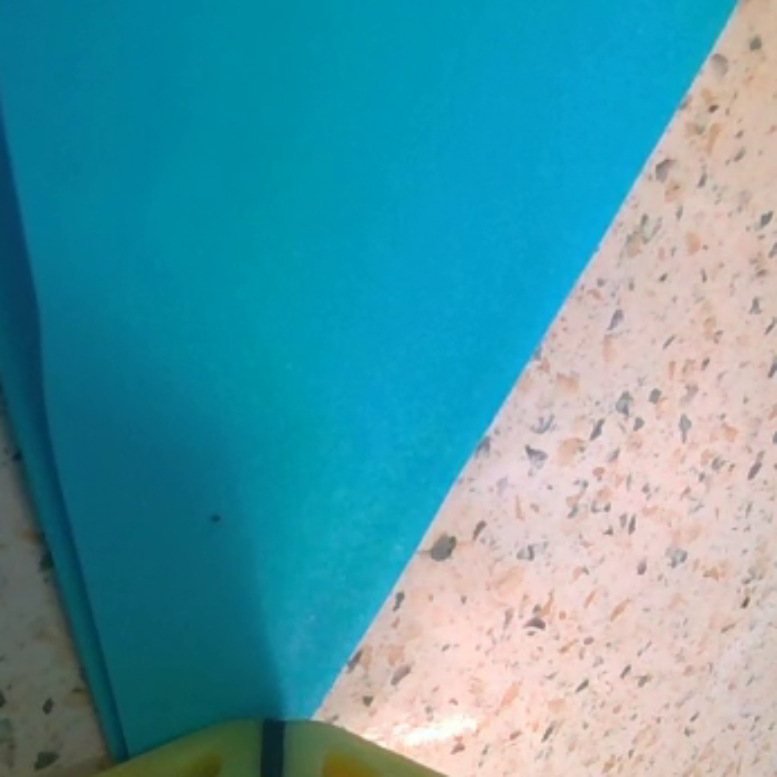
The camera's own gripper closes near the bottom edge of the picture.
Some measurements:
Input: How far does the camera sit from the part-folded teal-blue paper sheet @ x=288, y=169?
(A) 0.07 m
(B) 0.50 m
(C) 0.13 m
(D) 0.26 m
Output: (A) 0.07 m
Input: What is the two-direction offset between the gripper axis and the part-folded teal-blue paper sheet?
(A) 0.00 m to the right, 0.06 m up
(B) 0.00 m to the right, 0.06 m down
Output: (A) 0.00 m to the right, 0.06 m up
